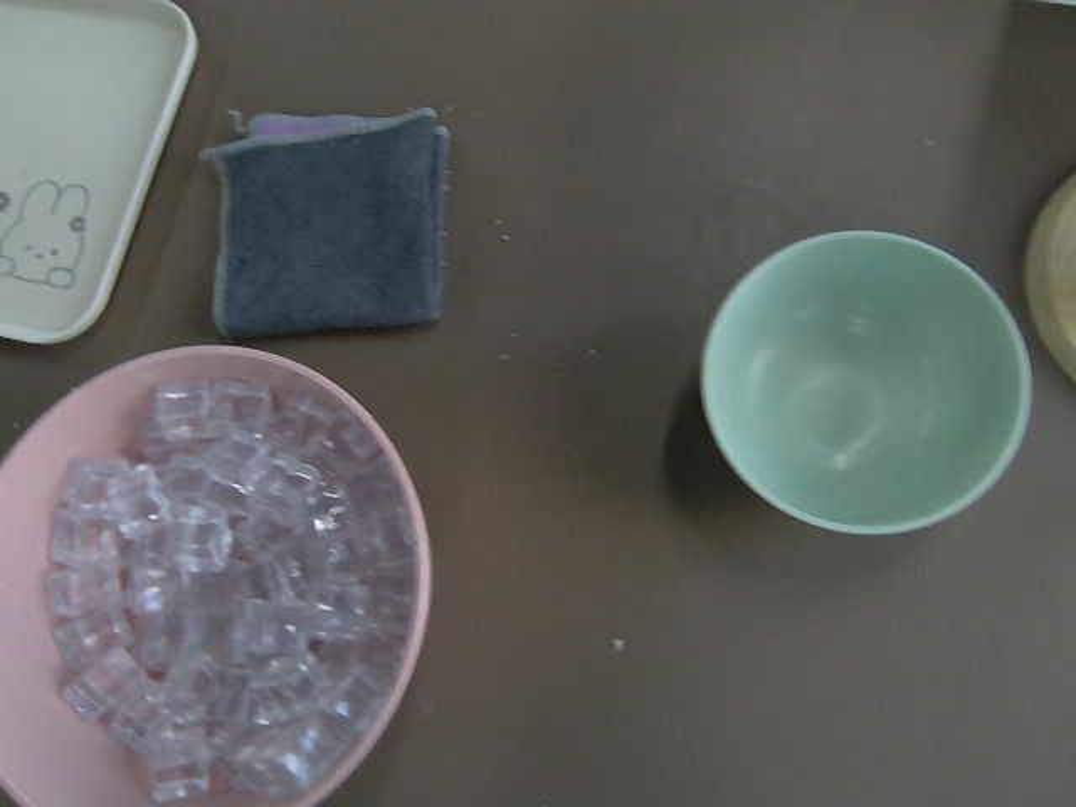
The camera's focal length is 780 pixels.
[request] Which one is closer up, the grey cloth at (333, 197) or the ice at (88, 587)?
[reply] ice
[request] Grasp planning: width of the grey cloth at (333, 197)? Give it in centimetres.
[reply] 12.6
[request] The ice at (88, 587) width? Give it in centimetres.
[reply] 2.0
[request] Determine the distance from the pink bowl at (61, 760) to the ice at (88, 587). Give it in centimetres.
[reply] 7.1
